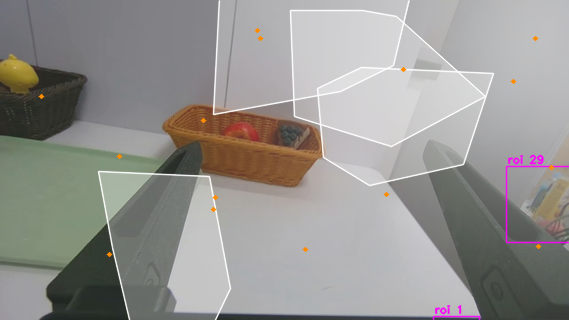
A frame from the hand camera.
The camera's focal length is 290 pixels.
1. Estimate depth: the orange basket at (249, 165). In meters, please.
Somewhere near 0.529 m.
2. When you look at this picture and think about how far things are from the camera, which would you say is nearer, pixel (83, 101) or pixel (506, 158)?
Pixel (83, 101) is closer.
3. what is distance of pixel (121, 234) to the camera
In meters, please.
Estimated at 0.075 m.
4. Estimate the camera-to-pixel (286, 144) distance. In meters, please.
Its depth is about 0.592 m.
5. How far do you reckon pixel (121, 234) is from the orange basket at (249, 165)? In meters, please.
Around 0.454 m, point to point.
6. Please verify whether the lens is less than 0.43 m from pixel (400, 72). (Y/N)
N
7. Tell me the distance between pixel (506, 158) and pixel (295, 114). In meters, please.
About 0.584 m apart.
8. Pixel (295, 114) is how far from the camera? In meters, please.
That's 0.673 m.
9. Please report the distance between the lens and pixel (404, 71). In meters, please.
Approximately 0.639 m.
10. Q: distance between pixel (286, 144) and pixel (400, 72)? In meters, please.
Straight line: 0.307 m.
